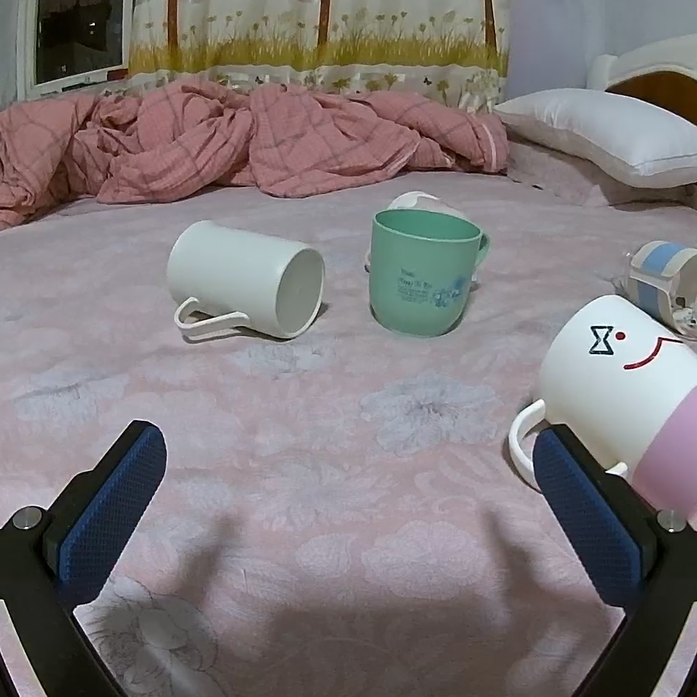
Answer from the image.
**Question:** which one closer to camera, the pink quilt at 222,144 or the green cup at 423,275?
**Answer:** green cup

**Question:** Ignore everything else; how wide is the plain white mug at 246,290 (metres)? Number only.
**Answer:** 0.077

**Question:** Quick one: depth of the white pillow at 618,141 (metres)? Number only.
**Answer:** 0.753

